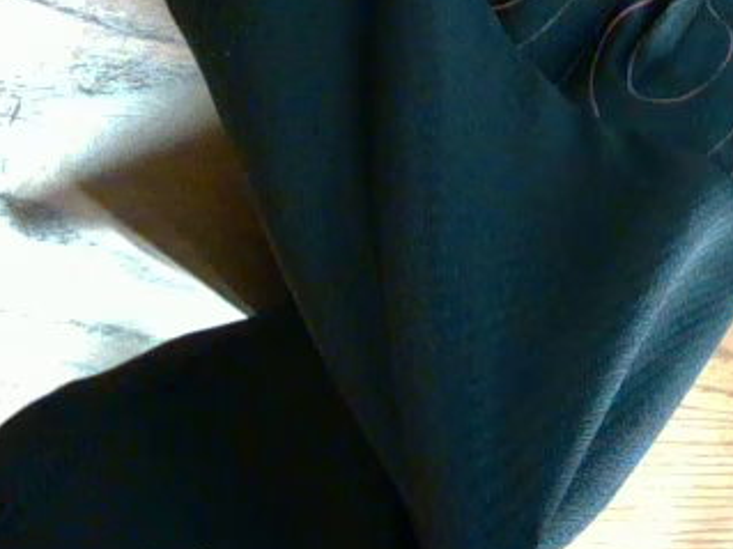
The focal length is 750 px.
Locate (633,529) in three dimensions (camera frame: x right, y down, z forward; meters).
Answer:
(0.119, 0.114, 0.314)

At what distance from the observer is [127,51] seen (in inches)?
7.60

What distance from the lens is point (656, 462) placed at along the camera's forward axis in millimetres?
299

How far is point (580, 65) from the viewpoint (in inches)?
8.58

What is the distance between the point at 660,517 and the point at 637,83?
198 millimetres

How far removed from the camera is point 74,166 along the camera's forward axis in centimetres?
20.1

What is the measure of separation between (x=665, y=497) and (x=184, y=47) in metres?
0.260

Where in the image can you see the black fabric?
[492, 444]

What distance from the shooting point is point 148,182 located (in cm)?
20.7

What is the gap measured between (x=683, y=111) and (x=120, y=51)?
16.4 centimetres

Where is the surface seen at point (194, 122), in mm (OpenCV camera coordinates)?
(-43, -38, 203)

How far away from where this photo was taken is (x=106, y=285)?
216mm

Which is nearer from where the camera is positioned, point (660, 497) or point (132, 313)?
point (132, 313)

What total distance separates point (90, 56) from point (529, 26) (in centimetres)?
11.2

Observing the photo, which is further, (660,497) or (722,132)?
(660,497)

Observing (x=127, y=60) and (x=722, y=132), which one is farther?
(x=722, y=132)

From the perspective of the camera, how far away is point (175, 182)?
0.209m

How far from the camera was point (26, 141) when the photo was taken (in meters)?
0.197
